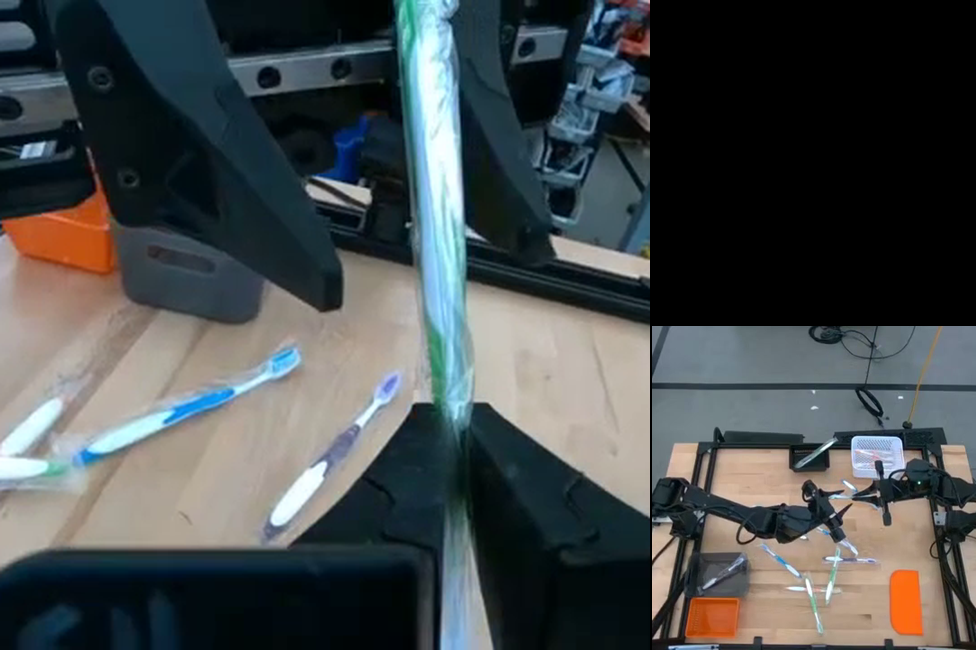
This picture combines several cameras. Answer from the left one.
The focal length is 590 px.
I'd like the distance from the camera to the wrapped green toothbrush at (433, 217). Measure in inches. approximately 4.0 inches
How far apart are the wrapped green toothbrush at (433, 217) and point (428, 423) in real space, point to point in inches? approximately 1.4 inches
What distance is point (246, 179) from the camera at in inches? approximately 4.3 inches
Depth of point (42, 73) from the viewer in inches? approximately 5.7 inches
